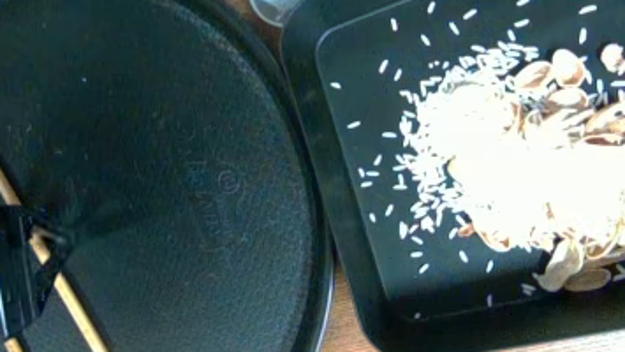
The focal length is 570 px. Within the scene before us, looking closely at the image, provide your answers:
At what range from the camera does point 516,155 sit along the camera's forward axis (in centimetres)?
30.4

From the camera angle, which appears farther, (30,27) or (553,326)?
(30,27)

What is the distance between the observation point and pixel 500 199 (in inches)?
12.11

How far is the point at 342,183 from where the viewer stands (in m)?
0.322

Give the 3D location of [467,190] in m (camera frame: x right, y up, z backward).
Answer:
(0.079, -0.008, -0.312)

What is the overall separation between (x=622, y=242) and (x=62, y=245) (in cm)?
31.2

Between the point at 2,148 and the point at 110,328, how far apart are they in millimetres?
147

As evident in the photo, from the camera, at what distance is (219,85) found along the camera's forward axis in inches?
13.32

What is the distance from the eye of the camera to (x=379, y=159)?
322 millimetres

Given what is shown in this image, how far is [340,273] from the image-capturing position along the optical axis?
331mm

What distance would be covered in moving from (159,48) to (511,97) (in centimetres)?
20.0

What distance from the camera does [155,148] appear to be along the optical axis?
0.349m

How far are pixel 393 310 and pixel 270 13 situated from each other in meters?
0.180

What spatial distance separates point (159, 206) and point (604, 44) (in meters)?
0.254

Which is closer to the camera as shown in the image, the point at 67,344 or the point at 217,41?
the point at 217,41

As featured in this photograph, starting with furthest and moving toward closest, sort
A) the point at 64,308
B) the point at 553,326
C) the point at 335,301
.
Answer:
the point at 64,308 → the point at 335,301 → the point at 553,326

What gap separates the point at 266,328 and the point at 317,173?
0.332ft

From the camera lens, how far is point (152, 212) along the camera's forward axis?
0.352m

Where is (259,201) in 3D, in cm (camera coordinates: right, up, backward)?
(-3.2, -1.5, -33.7)

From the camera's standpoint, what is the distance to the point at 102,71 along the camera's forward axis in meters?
0.353

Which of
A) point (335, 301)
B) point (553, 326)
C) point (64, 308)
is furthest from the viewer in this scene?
point (64, 308)

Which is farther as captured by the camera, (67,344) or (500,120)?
(67,344)

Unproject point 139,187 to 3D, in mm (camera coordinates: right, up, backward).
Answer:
(-110, -7, -353)
